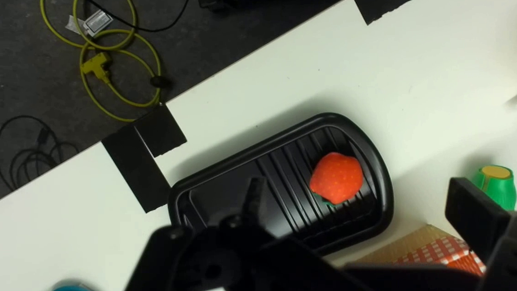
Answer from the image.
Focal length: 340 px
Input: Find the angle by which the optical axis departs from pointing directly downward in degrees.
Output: 19°.
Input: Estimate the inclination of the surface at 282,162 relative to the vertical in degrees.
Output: 87°.
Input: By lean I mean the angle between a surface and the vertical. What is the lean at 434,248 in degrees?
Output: 14°.
